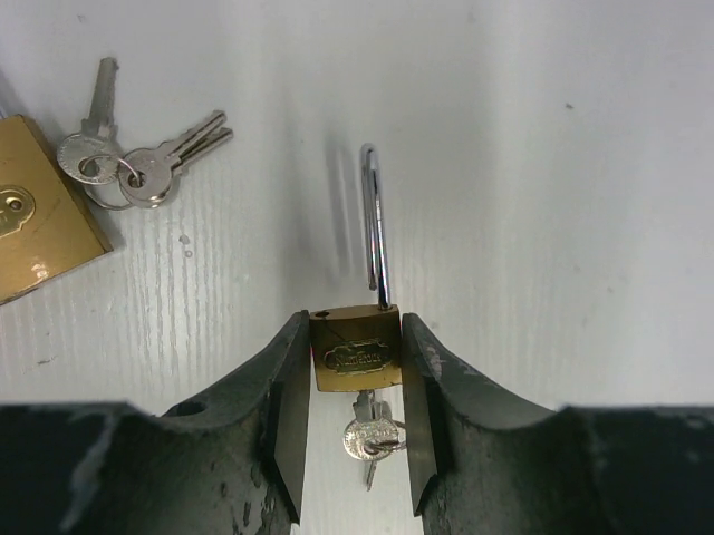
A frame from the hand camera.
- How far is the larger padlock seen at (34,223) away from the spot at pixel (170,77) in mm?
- 67mm
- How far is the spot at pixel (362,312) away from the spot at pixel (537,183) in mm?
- 101mm
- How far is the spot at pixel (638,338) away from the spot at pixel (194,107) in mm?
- 217mm
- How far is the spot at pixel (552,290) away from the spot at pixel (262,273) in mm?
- 125mm
